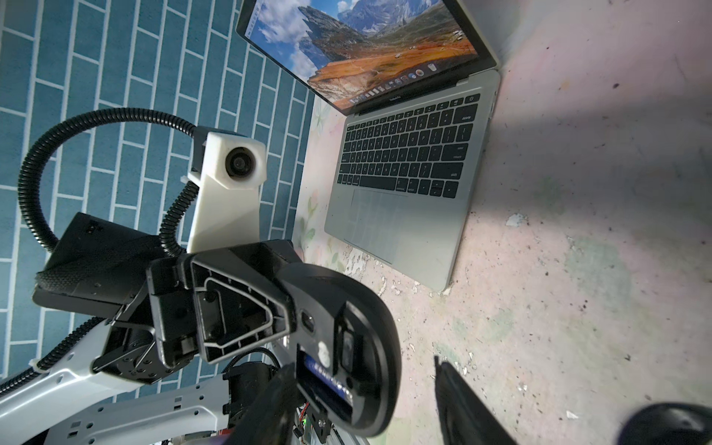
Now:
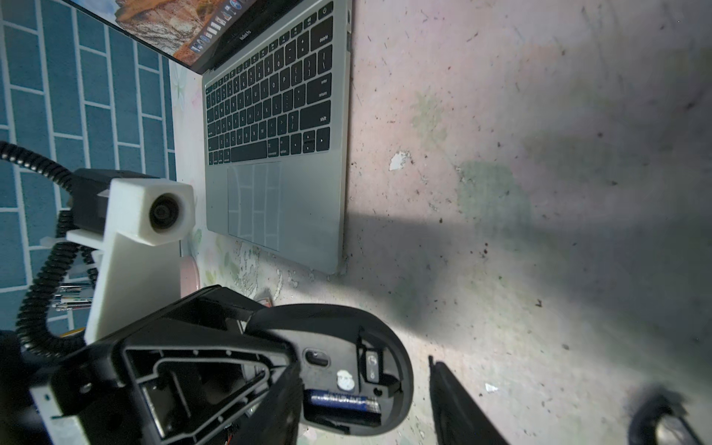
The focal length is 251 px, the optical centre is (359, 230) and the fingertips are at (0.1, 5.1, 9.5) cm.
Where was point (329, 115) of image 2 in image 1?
[459, 173]
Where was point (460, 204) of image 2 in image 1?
[567, 265]
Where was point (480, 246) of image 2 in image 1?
[580, 301]
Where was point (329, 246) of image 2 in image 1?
[439, 269]
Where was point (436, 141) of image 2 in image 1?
[553, 213]
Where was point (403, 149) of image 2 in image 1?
[521, 212]
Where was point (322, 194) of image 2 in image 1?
[441, 229]
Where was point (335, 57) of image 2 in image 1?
[474, 133]
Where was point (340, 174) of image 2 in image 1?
[461, 219]
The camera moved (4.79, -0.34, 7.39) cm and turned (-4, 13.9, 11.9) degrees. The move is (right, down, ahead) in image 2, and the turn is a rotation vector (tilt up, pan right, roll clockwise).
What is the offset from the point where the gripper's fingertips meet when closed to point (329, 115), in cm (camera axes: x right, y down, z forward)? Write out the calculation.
In image 1: (459, 173)
Lens distortion: small
Corrected for the turn = (459, 173) rotated by (4, -13.9, -11.9) degrees = (380, 145)
Disparity in x = 380 − 329 = 51 px
Pixels from centre = 380 − 359 = 21 px
Depth = (focal length × move right − pixels from centre × move ahead) ÷ disparity = (251 × 4.79 − 21 × 7.39) ÷ 51 = (1202.29 − 155.19) ÷ 51 = 1047.1 ÷ 51 = 20.5 cm
Right of the camera ≈ -2.5 cm
Down from the camera ≈ -8.7 cm
From the fingertips = (right, down, depth) − fingertips = (-2.5, -8.7, 20.5) − (0.1, 5.1, 9.5) = (-2.6, -13.8, 11.0) cm
Between the fingers? no
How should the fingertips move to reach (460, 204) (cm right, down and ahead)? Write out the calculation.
In image 1: (567, 265)
Lens distortion: small
Corrected for the turn = (567, 265) rotated by (4, -13.9, -11.9) degrees = (481, 212)
Disparity in x = 481 − 460 = 21 px
Pixels from centre = 481 − 359 = 122 px
Depth = (focal length × move right − pixels from centre × move ahead) ÷ disparity = (251 × 4.79 − 122 × 7.39) ÷ 21 = (1202.29 − 901.58) ÷ 21 = 300.71 ÷ 21 = 14.3 cm
Right of the camera = (x − centre x) × depth ÷ focal length = (460 − 359) × 14.3 ÷ 251 = 5.8 cm
Down from the camera = (y − centre y) × depth ÷ focal length = (204 − 230) × 14.3 ÷ 251 = -1.5 cm
From the fingertips = (right, down, depth) − fingertips = (5.8, -1.5, 14.3) − (0.1, 5.1, 9.5) = (5.7, -6.6, 4.8) cm
Between the fingers? no
